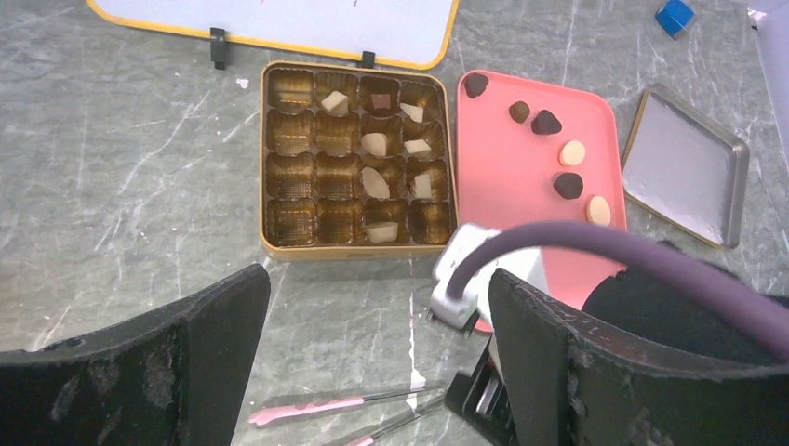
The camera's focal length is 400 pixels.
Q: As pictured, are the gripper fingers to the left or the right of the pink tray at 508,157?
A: Left.
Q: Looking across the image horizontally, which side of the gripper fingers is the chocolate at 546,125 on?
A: Right.
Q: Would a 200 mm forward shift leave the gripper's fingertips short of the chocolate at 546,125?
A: Yes.
